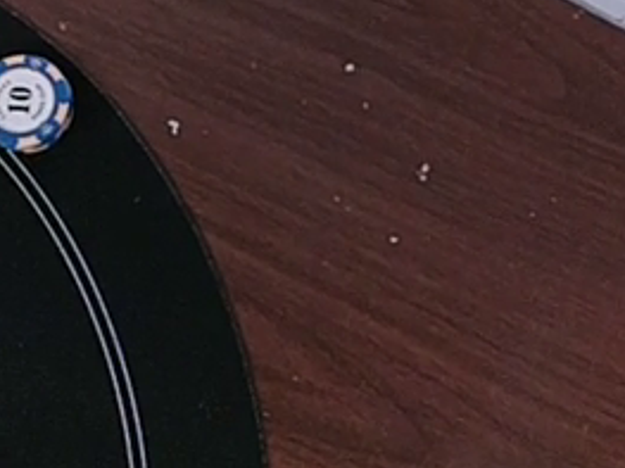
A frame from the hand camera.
Pixel (291, 229) has a depth from the camera of 341 mm.
The direct distance between pixel (367, 445) and pixel (46, 257) works out to 149 mm.
In camera coordinates, pixel (234, 340) has a depth of 322 mm.
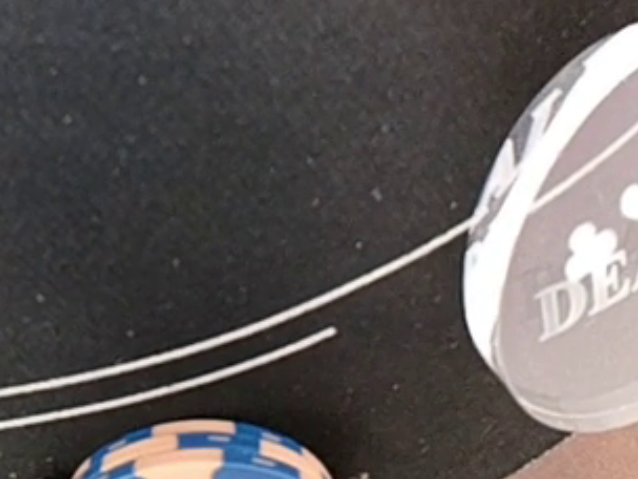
Pixel (477, 110) has a depth from the camera of 83 mm.
The direct distance between pixel (603, 318) and pixel (43, 24) works out to 82 mm.
In camera coordinates, pixel (439, 244) has a depth of 90 mm.
